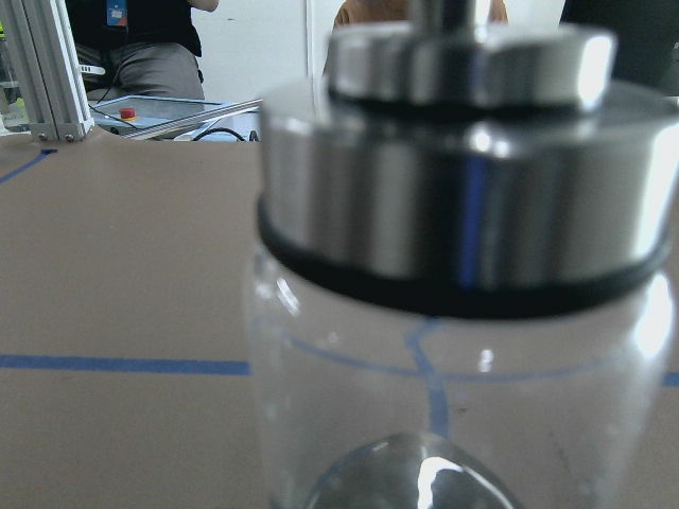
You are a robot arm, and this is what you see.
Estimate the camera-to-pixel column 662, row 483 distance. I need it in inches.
The depth of pixel column 662, row 483 is 7.8 inches.
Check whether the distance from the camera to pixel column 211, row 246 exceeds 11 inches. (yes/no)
yes
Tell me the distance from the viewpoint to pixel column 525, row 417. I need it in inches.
Pixel column 525, row 417 appears at a camera distance of 9.1 inches.
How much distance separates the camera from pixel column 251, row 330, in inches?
Pixel column 251, row 330 sits 11.2 inches from the camera.
